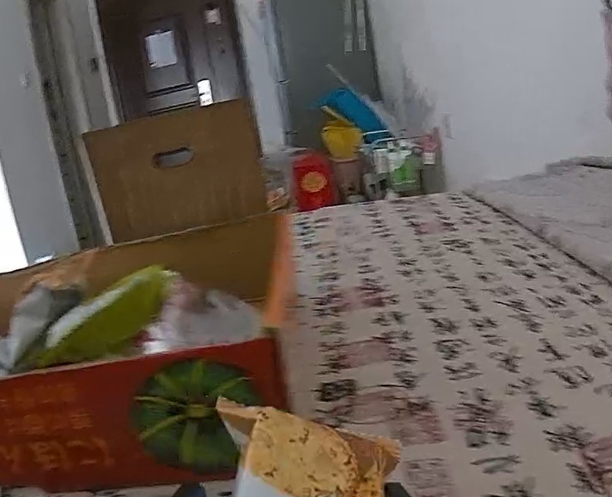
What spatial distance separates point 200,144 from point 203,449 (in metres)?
1.119

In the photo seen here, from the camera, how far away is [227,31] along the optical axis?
14.971 feet

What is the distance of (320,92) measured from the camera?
3066 millimetres

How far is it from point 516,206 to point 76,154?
12.347 feet

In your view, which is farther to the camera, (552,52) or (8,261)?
(8,261)

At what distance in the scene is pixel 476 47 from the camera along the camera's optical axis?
1511 millimetres

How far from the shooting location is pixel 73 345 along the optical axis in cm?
23.0

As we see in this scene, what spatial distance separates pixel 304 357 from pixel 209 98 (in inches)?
182.84

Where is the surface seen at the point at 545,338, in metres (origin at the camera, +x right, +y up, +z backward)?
(0.147, -0.050, -0.324)

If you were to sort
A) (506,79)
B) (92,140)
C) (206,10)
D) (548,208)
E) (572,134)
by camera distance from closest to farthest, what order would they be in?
1. (548,208)
2. (572,134)
3. (92,140)
4. (506,79)
5. (206,10)

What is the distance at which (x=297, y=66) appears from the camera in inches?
119.15

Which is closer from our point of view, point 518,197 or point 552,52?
point 518,197

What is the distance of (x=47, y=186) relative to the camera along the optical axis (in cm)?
319.1

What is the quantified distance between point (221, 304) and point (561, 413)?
217mm

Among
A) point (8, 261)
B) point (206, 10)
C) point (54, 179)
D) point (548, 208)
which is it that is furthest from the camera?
point (206, 10)

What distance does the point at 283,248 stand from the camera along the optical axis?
13.08 inches

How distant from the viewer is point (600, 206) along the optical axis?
0.558 metres

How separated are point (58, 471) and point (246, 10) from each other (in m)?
4.779

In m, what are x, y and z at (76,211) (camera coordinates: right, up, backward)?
(-1.531, 0.295, -3.637)

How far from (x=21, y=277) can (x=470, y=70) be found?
1482mm

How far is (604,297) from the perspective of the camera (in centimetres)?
36.8

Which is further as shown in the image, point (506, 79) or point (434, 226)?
point (506, 79)

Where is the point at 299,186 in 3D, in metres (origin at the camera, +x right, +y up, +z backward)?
(-0.023, 0.221, -2.032)
